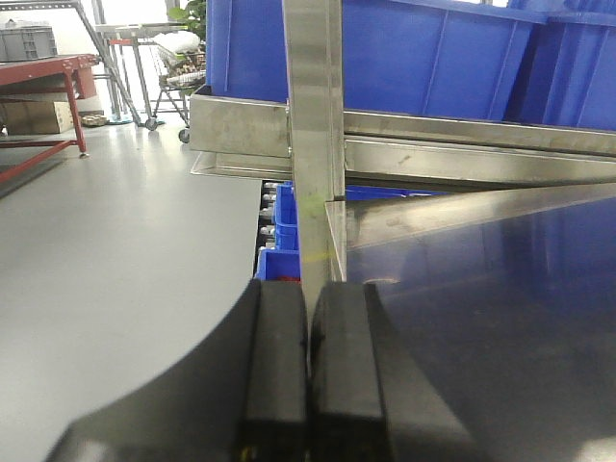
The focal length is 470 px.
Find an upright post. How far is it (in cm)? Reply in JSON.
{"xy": [313, 115], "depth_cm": 54.6}
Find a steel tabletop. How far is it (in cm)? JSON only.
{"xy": [481, 319], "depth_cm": 33.4}
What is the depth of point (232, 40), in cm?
64.0
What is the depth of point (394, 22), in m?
0.637
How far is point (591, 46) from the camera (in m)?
0.606
